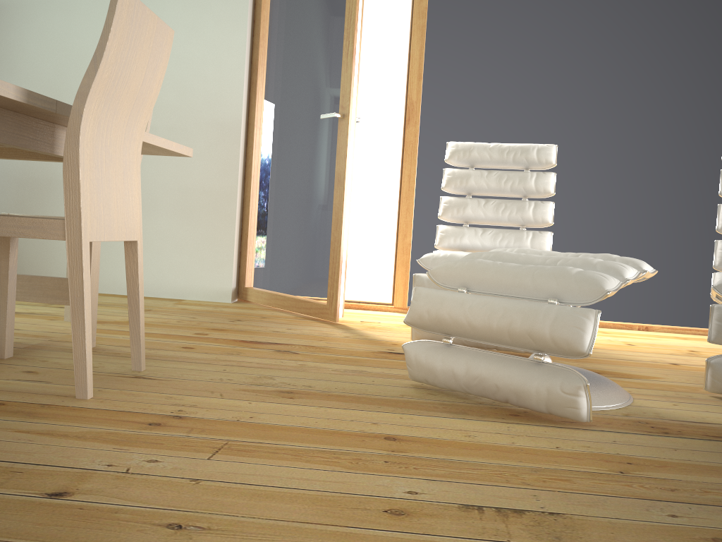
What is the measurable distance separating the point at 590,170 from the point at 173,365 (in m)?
2.63

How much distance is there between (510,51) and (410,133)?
0.73 m

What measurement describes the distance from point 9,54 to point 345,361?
2.92 metres

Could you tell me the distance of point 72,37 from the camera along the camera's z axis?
3629mm

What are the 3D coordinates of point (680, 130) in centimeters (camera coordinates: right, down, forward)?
(180, -68, 353)

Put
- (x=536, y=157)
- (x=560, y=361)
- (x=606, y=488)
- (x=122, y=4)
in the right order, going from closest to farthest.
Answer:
(x=606, y=488) → (x=122, y=4) → (x=560, y=361) → (x=536, y=157)

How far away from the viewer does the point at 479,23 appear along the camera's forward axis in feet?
11.8

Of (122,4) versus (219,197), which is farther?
(219,197)

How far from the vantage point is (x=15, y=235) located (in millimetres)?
1532

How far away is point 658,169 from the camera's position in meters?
3.55

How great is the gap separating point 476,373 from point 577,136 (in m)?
2.31

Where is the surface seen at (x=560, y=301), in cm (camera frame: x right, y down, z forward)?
(54, 13, 169)

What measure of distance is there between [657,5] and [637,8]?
11 cm

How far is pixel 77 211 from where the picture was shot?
153 cm

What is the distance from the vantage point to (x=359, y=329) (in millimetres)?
2941

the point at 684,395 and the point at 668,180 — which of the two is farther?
the point at 668,180

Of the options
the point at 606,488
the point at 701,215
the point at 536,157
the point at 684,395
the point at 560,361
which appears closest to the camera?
the point at 606,488

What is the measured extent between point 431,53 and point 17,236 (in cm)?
268

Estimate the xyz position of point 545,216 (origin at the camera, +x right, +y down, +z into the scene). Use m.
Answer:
(0.90, -0.18, 3.05)

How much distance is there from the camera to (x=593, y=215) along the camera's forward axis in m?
3.58

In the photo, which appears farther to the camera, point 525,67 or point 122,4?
point 525,67

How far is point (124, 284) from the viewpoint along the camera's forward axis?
3.65 m

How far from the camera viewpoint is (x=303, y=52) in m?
3.30
